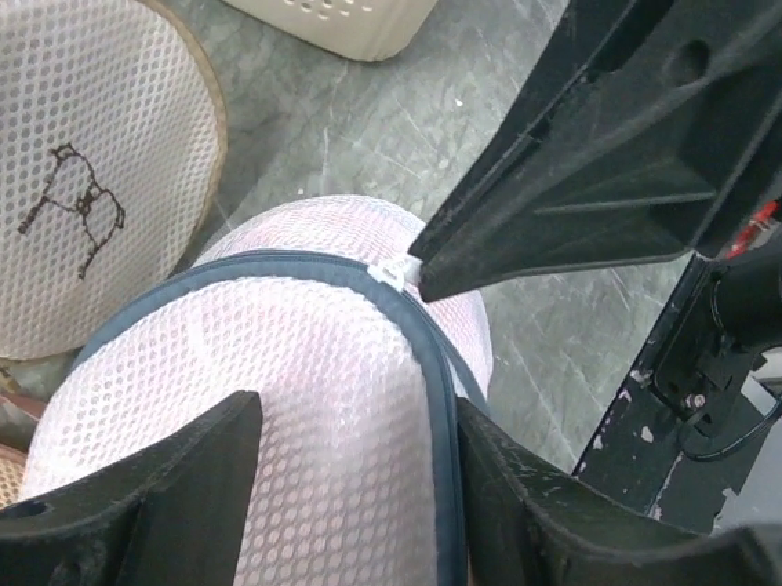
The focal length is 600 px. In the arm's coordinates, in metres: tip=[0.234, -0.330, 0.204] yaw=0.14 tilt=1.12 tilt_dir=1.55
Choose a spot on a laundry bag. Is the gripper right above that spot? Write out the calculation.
Laundry bag: pixel (298, 323)
Spot straight below the gripper: (352, 404)
Error right in the image ≈ -0.013 m
Error up in the image ≈ 0.020 m
Image right, in the arm's axes = (cos(yaw), sin(yaw)) = (cos(0.14), sin(0.14)) = (0.990, 0.140)
Image up, in the arm's axes = (-sin(yaw), cos(yaw)) = (-0.140, 0.990)
Move = error right * image right + error up * image up = -0.013 * (0.990, 0.140) + 0.020 * (-0.140, 0.990) = (-0.016, 0.018) m
Target = tip + move = (0.234, -0.330) + (-0.016, 0.018) = (0.218, -0.312) m
Length of the move = sqrt((-0.016)^2 + 0.018^2) = 0.024 m
Lined up (within 0.02 m)? 0.024 >= 0.02, so no
